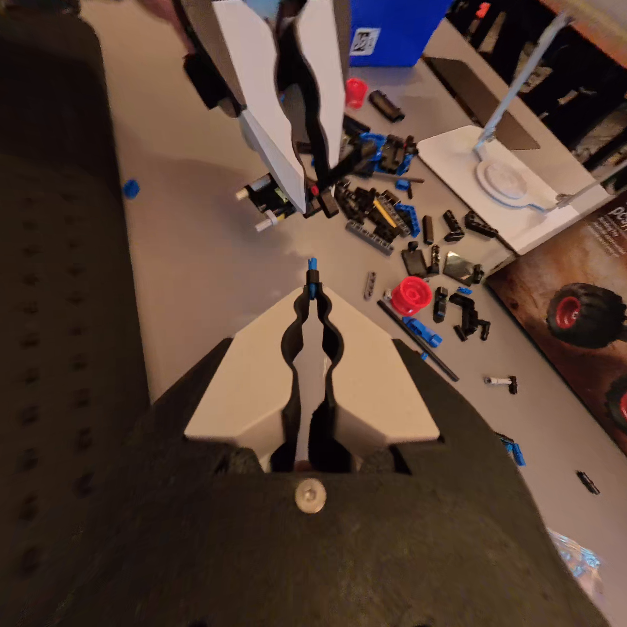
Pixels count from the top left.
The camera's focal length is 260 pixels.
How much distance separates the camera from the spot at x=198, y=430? 6 cm
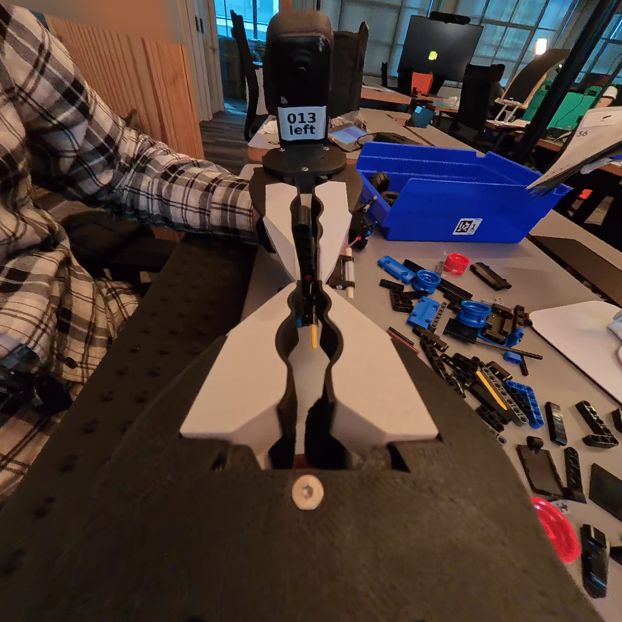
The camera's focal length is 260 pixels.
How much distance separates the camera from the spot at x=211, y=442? 6 cm
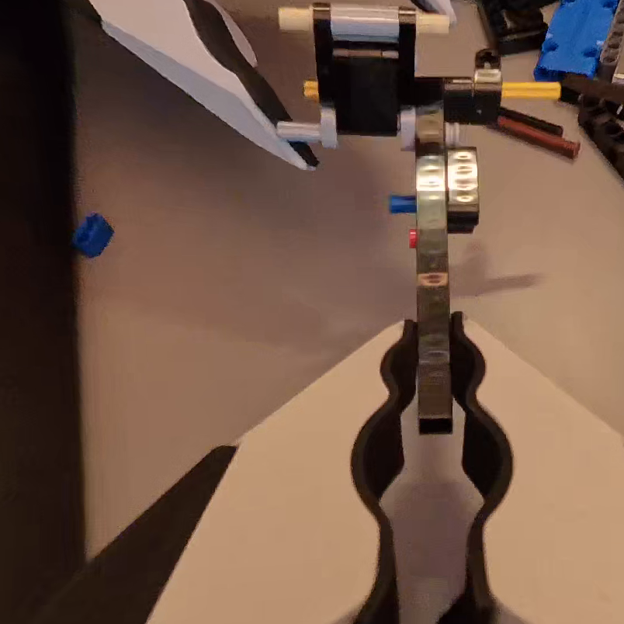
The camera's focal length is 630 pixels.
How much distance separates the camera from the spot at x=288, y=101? 28 cm
